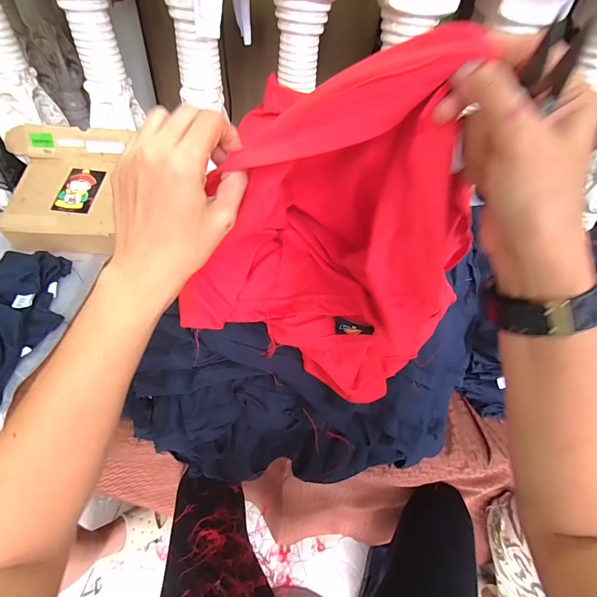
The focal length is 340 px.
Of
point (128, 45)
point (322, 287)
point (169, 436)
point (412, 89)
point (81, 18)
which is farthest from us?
point (128, 45)

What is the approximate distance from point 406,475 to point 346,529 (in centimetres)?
52.5

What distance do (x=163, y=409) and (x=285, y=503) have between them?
1.442 feet

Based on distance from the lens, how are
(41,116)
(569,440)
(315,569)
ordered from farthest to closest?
(315,569)
(41,116)
(569,440)

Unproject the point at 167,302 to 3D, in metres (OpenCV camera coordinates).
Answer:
(-0.095, 0.003, 0.249)

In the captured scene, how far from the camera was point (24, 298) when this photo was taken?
25.08 inches

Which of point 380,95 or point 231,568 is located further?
point 231,568

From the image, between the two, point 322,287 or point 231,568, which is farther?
point 231,568

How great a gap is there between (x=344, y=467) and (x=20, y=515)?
331 mm

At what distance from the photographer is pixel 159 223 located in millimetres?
230

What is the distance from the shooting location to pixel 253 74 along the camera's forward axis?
3.938 ft

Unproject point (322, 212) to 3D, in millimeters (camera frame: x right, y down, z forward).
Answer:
(25, -89, 355)

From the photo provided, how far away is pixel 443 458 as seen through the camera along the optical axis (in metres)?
0.55

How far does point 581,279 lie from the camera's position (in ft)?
0.63

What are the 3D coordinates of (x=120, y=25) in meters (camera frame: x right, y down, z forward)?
(-0.584, -0.893, 1.124)

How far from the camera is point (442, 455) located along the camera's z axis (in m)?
0.55

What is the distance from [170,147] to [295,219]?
0.601 feet

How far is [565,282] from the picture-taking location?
192mm

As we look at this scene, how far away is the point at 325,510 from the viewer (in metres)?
0.80

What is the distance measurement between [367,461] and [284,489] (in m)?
0.33

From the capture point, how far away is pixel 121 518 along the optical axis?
92.0cm

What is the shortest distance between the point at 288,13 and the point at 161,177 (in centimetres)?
61.8

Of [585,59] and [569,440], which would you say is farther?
[585,59]
